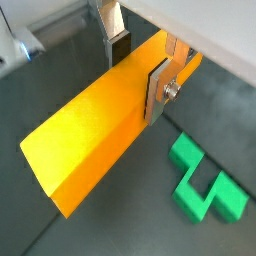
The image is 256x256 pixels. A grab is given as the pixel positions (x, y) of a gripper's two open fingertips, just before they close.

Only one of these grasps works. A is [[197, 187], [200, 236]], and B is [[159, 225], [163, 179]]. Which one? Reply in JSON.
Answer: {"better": "A", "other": "misses"}

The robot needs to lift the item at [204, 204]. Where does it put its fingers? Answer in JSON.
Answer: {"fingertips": [[175, 175], [210, 216]]}

